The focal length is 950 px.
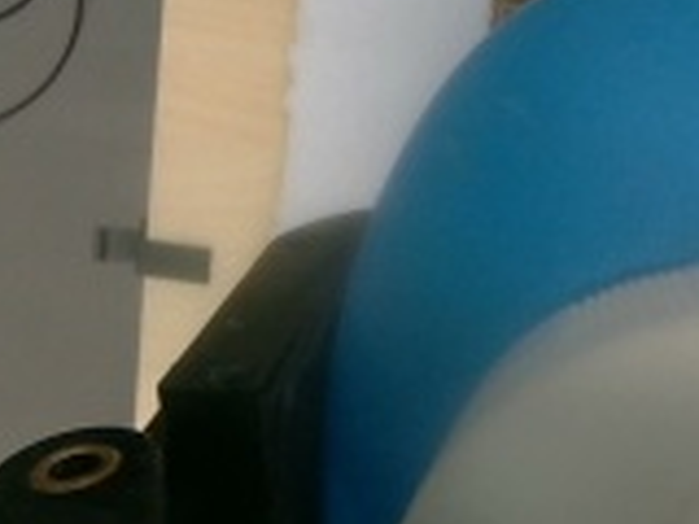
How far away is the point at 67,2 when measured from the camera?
1340 millimetres

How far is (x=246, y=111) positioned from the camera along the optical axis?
1.825ft

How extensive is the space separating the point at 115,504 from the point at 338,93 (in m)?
0.464

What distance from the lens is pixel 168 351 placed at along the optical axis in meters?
0.592

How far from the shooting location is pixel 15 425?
4.727 feet

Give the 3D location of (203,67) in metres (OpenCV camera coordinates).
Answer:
(-0.080, -0.111, 0.561)

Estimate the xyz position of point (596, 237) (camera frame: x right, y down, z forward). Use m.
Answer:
(0.020, -0.002, 0.076)

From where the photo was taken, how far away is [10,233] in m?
1.408

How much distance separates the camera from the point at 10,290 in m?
1.418

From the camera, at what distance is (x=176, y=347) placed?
59.0 cm

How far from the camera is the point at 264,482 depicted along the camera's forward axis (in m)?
0.087

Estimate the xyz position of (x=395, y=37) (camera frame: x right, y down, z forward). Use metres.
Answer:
(0.026, -0.122, 0.516)

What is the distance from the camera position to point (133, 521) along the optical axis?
78 mm
